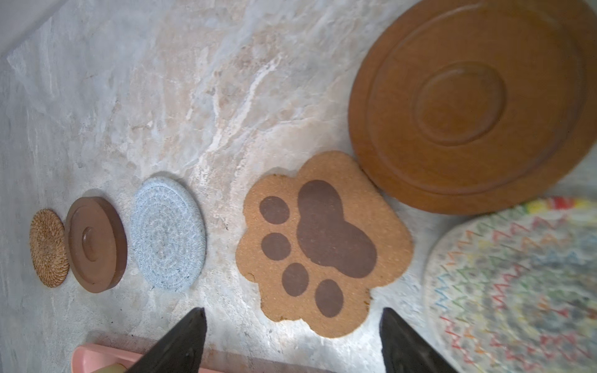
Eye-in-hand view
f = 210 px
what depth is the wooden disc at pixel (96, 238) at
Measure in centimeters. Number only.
25.4
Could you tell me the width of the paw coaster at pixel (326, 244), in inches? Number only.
4.4
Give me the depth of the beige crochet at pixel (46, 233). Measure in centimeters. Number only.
30.8
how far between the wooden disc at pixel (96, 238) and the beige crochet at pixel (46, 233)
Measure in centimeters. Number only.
13.5
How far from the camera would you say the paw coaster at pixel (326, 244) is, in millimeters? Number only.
146
